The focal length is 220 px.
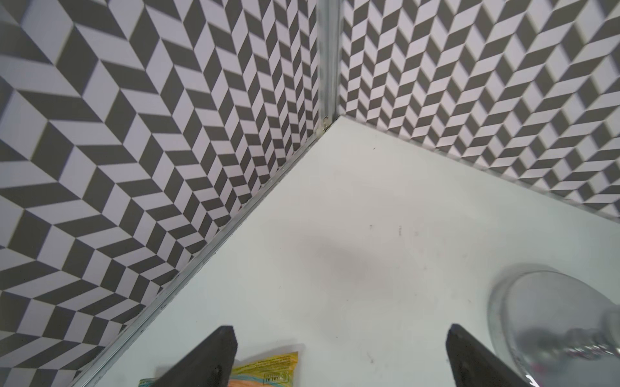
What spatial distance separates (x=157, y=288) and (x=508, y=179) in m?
0.594

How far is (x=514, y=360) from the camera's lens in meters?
0.217

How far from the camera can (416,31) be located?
32.3cm

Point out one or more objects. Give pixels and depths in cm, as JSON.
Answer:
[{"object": "chrome stand", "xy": [550, 318], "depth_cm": 23.2}, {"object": "orange snack packet", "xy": [268, 367], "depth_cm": 21.9}]

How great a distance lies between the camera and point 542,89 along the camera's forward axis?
297mm

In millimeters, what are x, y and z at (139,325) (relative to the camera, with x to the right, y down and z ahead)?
(-228, 143, 268)

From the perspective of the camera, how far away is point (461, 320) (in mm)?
249

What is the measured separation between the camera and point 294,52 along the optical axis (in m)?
0.346

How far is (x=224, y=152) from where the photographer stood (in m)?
0.308

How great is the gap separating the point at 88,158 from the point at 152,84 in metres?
0.081

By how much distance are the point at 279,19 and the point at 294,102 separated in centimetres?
11.5

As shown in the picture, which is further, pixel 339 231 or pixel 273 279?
pixel 339 231

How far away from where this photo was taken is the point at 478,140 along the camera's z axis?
0.377 m

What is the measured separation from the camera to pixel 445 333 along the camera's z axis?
0.242m

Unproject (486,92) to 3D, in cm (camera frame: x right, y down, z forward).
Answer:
(24.8, -15.7, 32.8)

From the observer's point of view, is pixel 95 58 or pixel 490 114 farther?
pixel 490 114

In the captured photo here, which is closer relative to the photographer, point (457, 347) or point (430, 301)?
point (457, 347)

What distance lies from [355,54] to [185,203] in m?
0.361
